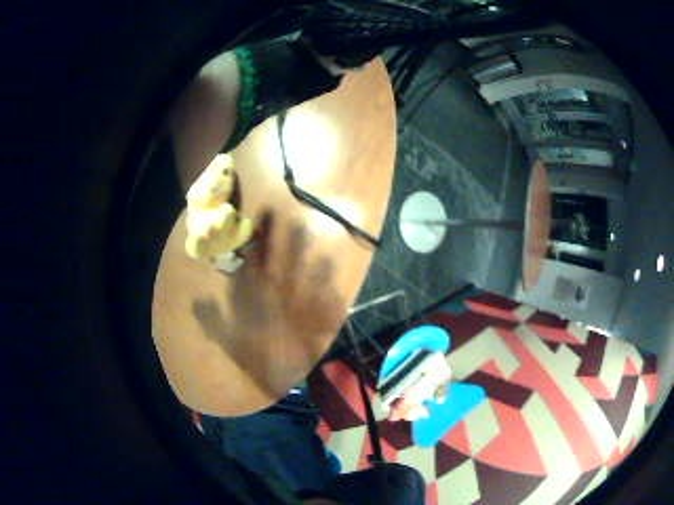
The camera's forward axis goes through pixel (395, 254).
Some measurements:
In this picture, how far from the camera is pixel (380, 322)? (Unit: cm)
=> 142.0 centimeters or so.
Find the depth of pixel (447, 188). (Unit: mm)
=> 1504 millimeters, roughly.
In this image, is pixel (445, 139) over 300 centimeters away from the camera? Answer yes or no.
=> no
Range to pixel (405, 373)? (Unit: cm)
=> Somewhere near 61.2 centimeters.
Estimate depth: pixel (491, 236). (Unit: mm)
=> I'd estimate 2086 millimeters.
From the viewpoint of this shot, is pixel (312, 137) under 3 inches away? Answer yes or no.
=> no
